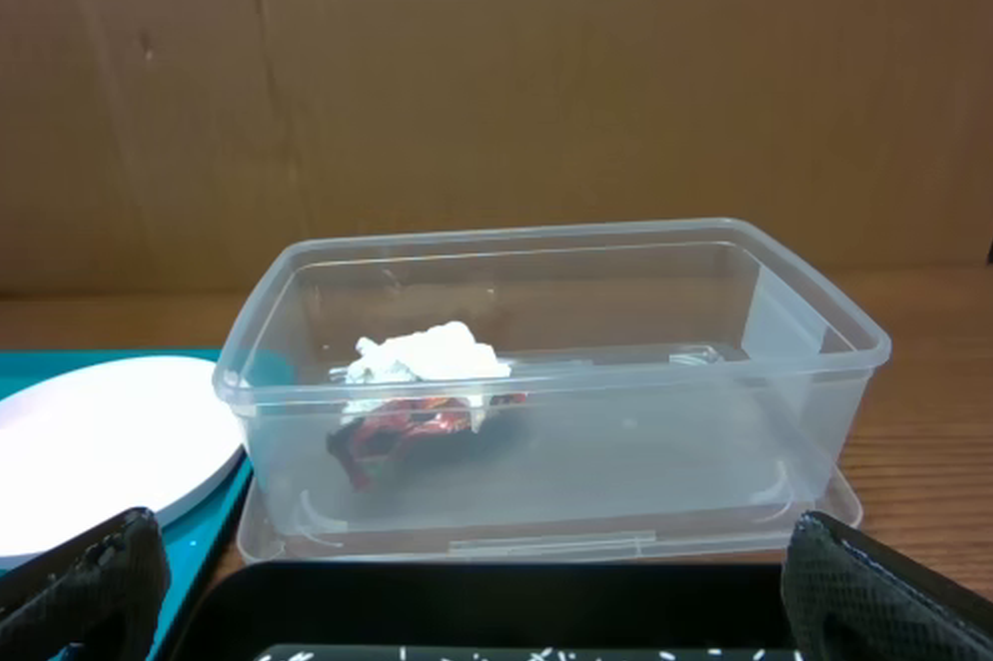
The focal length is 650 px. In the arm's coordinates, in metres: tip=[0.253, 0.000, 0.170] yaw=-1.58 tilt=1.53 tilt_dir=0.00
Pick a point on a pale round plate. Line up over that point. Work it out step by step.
Pale round plate: pixel (114, 440)
Going straight down, the gripper lands: below the image
Offset right in the image ≈ -0.237 m
Offset up in the image ≈ 0.256 m
Image right, in the arm's axes = (cos(yaw), sin(yaw)) = (cos(-1.58), sin(-1.58)) = (-0.009, -1.000)
Image up, in the arm's axes = (-sin(yaw), cos(yaw)) = (1.000, -0.009)
Move = offset right · image right + offset up · image up = -0.237 · (-0.009, -1.000) + 0.256 · (1.000, -0.009) = (0.258, 0.235) m
Target = tip + move = (0.253, 0.000) + (0.258, 0.235) = (0.511, 0.235) m
Distance to move = √(0.258² + 0.235²) = 0.349 m
Lined up before moving (within 0.02 m)? 0.349 ≥ 0.02, so no
